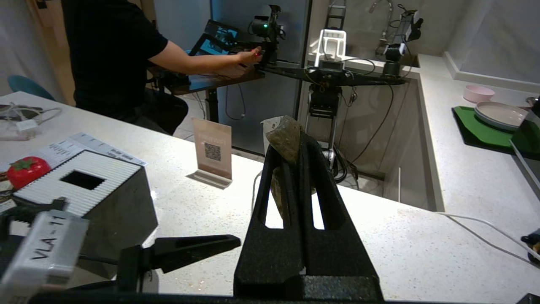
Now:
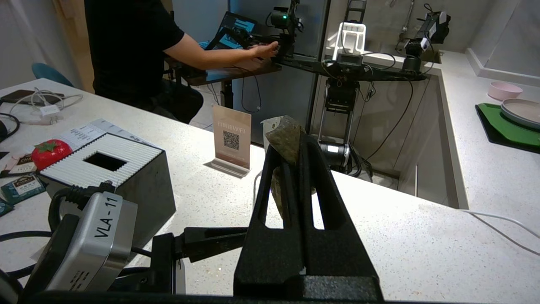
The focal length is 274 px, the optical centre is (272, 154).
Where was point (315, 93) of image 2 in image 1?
[299, 99]
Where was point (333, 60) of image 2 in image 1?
[315, 66]
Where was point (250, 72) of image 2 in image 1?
[233, 80]
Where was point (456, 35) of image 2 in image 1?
[434, 39]
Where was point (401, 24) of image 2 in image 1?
[381, 29]
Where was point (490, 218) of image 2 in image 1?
[464, 220]
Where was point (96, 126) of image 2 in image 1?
[76, 140]
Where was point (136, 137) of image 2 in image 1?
[118, 150]
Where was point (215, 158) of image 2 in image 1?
[197, 169]
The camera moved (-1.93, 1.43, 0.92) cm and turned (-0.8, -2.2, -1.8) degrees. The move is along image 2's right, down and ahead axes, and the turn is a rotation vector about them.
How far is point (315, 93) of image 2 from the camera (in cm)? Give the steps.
Match in image 1: (299, 99)
Lens distortion: small
With the camera's turn undone = (299, 99) rotated by (0.8, 2.2, 1.8) degrees = (312, 96)
Disparity in x = 312 - 315 = -3 px, too small to triangulate
Estimated depth: about 176.7 cm
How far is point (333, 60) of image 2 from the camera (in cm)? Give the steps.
Match in image 1: (315, 66)
Lens distortion: small
With the camera's turn undone = (315, 66) rotated by (0.8, 2.2, 1.8) degrees = (329, 63)
Disparity in x = 329 - 333 = -4 px, too small to triangulate
Estimated depth: about 136.8 cm
